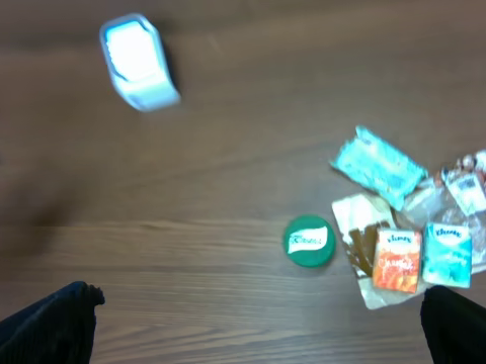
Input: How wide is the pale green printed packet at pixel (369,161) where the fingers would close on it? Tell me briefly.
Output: 2.7in, roughly.
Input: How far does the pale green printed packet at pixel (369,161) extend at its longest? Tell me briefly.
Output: Approximately 4.6in.
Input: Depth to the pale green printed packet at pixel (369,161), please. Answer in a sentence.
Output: Its depth is about 18.8in.
